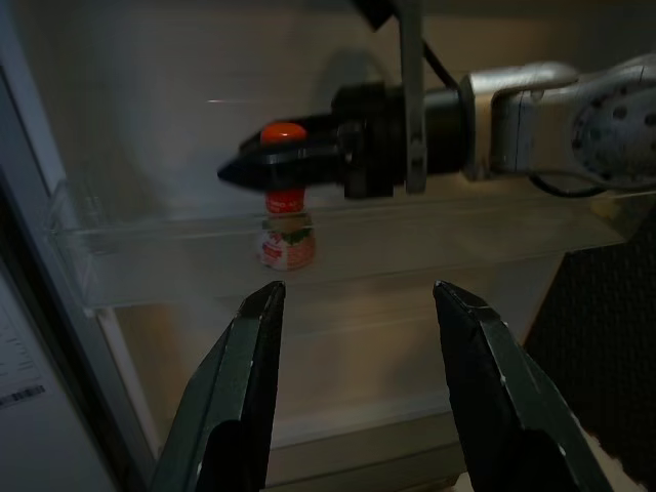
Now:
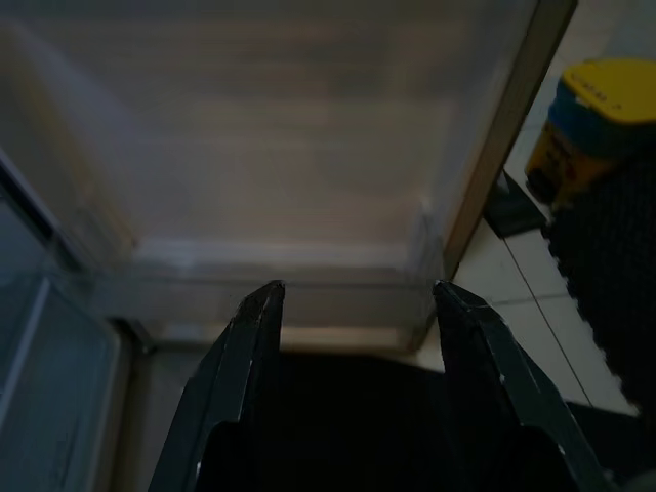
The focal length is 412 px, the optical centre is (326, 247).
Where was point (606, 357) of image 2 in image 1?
[601, 443]
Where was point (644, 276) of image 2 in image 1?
[603, 363]
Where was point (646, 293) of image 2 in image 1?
[611, 378]
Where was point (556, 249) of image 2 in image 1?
hidden
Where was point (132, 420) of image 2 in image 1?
out of view
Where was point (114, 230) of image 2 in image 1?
hidden
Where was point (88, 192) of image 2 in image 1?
[177, 402]
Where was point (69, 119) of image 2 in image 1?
[183, 335]
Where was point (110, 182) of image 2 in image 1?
hidden
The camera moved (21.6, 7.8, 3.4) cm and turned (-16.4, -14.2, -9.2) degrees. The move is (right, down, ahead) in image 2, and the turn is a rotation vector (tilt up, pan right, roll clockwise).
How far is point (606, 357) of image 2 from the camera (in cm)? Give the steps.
In image 1: (601, 443)
Lens distortion: small
Corrected for the turn = (601, 443) rotated by (16.4, 14.2, 9.2) degrees = (702, 389)
Shift in x = 702 − 606 = 96 px
Pixels from centre = 702 − 326 = 376 px
Depth = (focal length × move right − pixels from centre × move ahead) ÷ shift = (412 × 21.6 − 376 × 3.4) ÷ 96 = (8899.2 − 1278.4) ÷ 96 = 7620.8 ÷ 96 = 79.4 cm
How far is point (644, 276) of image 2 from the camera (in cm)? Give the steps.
In image 1: (603, 363)
Lens distortion: small
Corrected for the turn = (603, 363) rotated by (16.4, 14.2, 9.2) degrees = (741, 312)
Shift in x = 741 − 644 = 97 px
Pixels from centre = 741 − 326 = 415 px
Depth = (focal length × move right − pixels from centre × move ahead) ÷ shift = (412 × 21.6 − 415 × 3.4) ÷ 97 = (8899.2 − 1411) ÷ 97 = 7488.2 ÷ 97 = 77.2 cm
